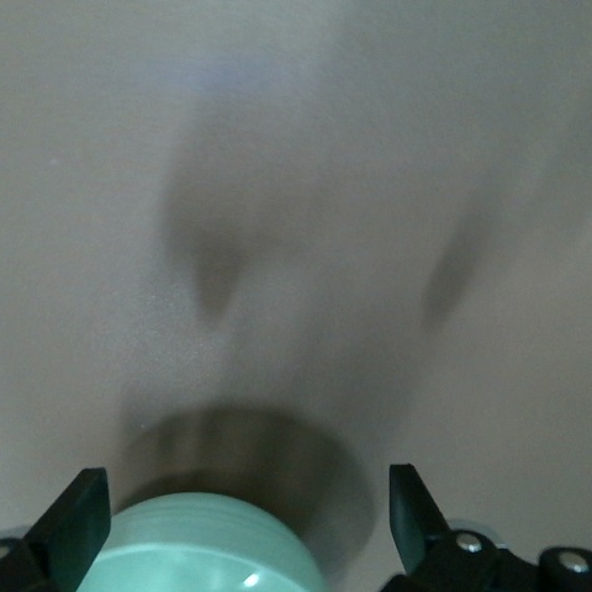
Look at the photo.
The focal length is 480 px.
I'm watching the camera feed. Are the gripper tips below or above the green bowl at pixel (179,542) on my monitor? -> above
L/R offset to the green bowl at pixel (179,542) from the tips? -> 2.7 cm to the left
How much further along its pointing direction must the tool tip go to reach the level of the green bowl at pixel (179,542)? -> 0.8 cm
